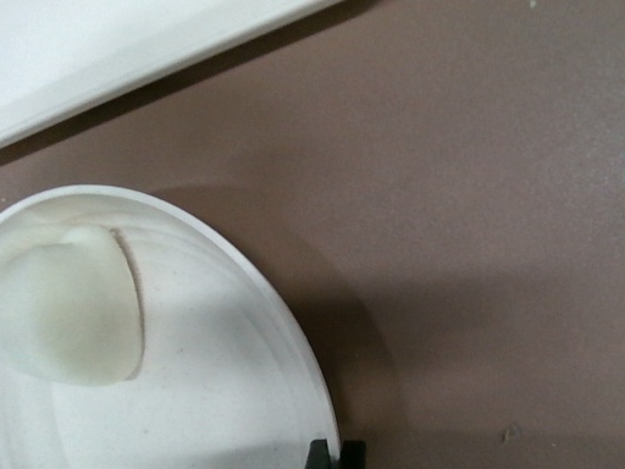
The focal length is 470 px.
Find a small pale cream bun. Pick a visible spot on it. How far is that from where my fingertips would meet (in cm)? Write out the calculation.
Where the fingertips would meet: pixel (338, 467), depth ≈ 16.4 cm
Small pale cream bun: pixel (61, 305), depth ≈ 18.2 cm
Ahead = object depth − fingertip depth = 18.2 − 16.4 = 1.8 cm
Right of the fingertips ≈ -10.9 cm
Down from the fingertips ≈ -5.6 cm
Straight-line distance = √(ahead² + right² + down²) = √(1.8² + (-10.9)² + (-5.6)²) = 12.4 cm
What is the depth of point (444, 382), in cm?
15.9
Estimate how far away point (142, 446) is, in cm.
19.9
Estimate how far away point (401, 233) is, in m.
0.158
